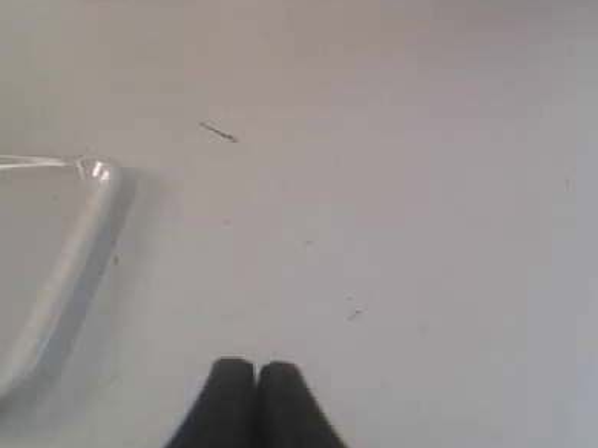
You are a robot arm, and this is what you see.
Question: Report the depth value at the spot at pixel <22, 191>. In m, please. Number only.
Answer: 0.442

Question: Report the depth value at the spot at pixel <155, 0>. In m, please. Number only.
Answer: 0.681

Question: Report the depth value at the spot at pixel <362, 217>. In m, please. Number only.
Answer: 0.409

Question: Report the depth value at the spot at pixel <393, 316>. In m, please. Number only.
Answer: 0.348

